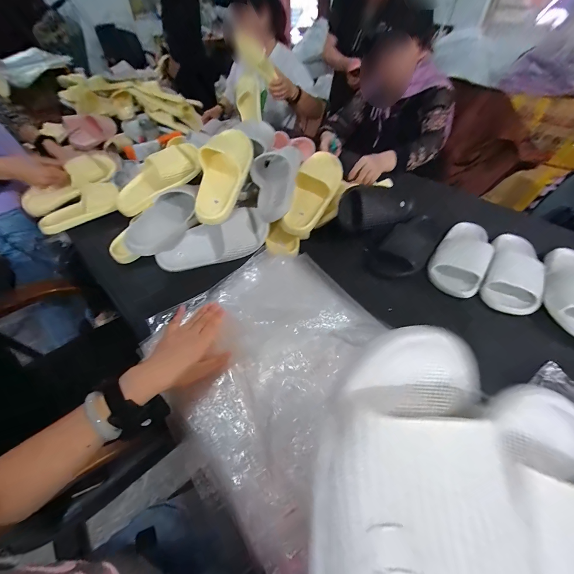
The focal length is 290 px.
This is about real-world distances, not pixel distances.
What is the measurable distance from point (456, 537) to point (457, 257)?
590 mm

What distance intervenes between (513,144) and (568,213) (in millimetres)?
346

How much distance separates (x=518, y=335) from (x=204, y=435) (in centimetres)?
59.1

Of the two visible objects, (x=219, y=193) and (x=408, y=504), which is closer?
(x=408, y=504)

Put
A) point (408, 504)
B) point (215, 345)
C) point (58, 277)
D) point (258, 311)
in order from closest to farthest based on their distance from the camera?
point (408, 504)
point (215, 345)
point (258, 311)
point (58, 277)

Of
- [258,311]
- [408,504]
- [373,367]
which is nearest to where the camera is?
[408,504]

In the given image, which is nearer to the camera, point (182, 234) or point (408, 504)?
point (408, 504)

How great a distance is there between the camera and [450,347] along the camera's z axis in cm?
19.8

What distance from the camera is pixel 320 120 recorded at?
1.446 m

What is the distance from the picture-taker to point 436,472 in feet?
0.519

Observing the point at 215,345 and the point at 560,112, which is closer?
the point at 215,345

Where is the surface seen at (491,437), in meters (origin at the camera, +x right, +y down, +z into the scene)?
(0.126, 0.093, 0.176)

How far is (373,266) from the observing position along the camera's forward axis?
0.683m

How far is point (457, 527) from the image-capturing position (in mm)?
149

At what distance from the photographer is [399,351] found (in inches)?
7.59

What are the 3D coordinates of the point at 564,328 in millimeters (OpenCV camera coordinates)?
(519, 78, 534)

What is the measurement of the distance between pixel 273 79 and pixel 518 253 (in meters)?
1.101

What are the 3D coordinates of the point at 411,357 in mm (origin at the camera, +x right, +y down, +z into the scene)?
(85, 48, 195)

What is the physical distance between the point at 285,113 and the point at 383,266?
1232 millimetres

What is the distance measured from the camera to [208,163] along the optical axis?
0.645 metres

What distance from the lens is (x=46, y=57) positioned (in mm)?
1722

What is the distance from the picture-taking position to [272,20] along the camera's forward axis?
5.142 feet

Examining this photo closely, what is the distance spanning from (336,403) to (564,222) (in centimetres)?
143.1
